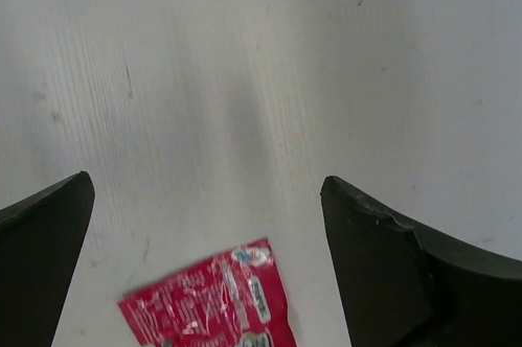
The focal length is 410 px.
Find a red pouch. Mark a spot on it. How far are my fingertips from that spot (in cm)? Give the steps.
Where the fingertips would meet: pixel (205, 184), depth ≈ 14.9 cm
Red pouch: pixel (217, 315), depth ≈ 26.8 cm
Ahead = object depth − fingertip depth = 26.8 − 14.9 = 11.9 cm
Right of the fingertips ≈ 0.2 cm
Down from the fingertips ≈ 9.9 cm
Total distance = √(ahead² + right² + down²) = √(11.9² + 0.2² + 9.9²) = 15.5 cm
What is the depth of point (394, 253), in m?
0.088
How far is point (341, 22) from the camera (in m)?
0.248
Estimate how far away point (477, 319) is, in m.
0.060
